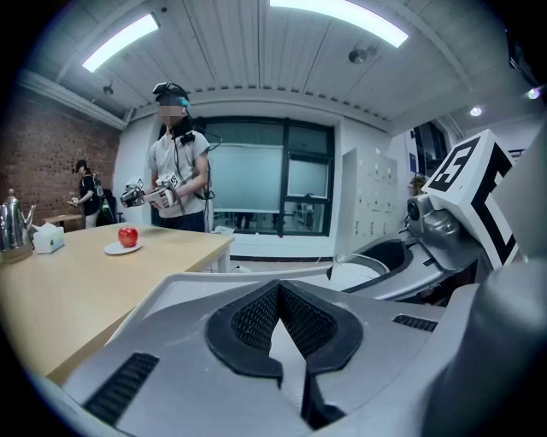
Looking at this photo, what's the depth of the person at pixel (179, 171)? (Unit: m) Answer in a sentence.
Answer: The camera is separated from the person at pixel (179, 171) by 0.69 metres.
Depth reading at the point at (197, 174)? (Unit: m) Answer in a sentence.
Answer: The point at (197, 174) sits 0.75 metres from the camera.
